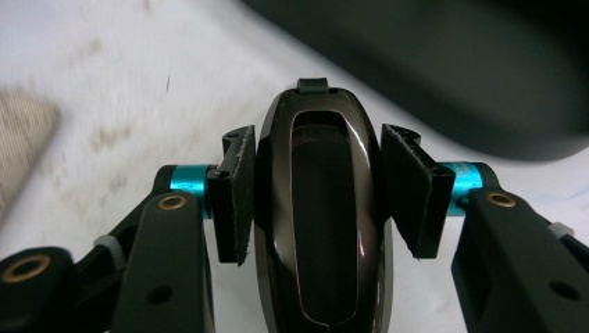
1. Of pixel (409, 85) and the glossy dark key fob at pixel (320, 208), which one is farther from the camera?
pixel (409, 85)
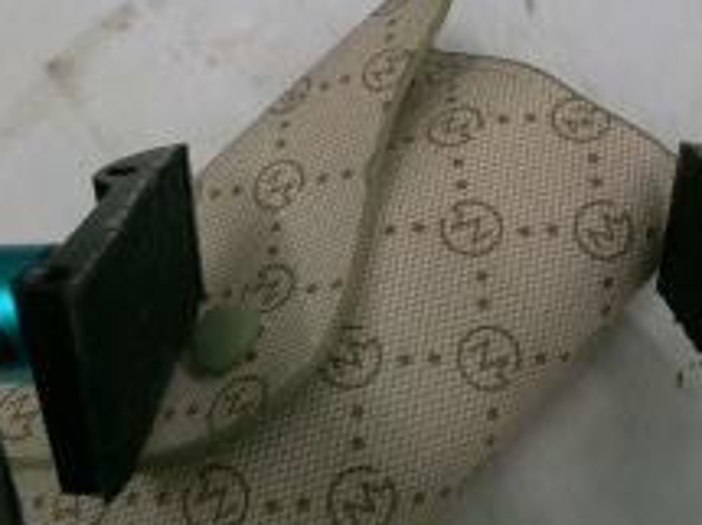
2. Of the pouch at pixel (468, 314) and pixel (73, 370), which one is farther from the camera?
pouch at pixel (468, 314)
